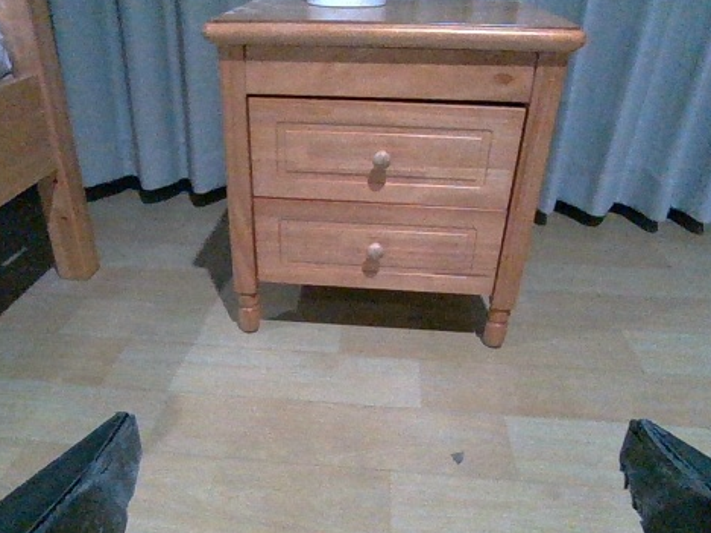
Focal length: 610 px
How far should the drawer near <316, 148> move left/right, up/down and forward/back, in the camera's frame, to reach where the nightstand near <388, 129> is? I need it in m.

0.094m to the right, then 0.019m up, then 0.020m back

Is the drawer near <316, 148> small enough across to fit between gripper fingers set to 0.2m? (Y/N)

Y

